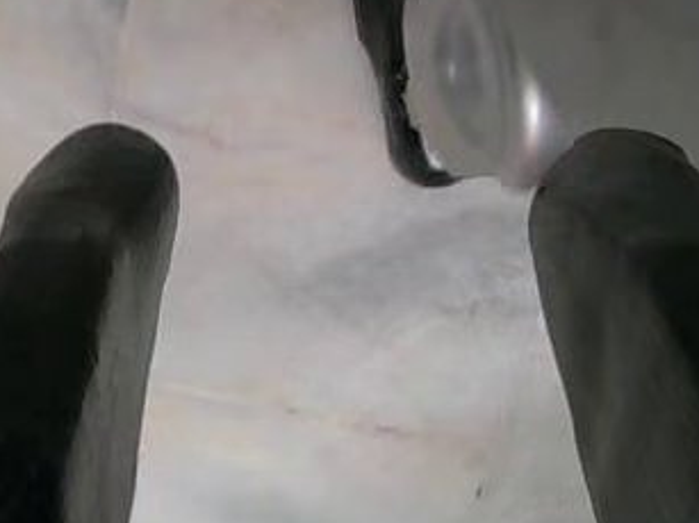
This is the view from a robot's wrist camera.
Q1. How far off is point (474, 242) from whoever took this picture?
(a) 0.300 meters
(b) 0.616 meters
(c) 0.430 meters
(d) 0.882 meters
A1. b

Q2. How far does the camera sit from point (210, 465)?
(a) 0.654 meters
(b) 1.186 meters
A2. a

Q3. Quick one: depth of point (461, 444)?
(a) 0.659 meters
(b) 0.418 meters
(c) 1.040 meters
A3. a

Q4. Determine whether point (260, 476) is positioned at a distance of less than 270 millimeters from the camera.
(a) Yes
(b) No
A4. b

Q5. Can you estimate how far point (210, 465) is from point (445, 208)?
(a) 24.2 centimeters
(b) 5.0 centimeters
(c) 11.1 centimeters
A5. a

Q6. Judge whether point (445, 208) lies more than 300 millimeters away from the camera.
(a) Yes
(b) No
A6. a

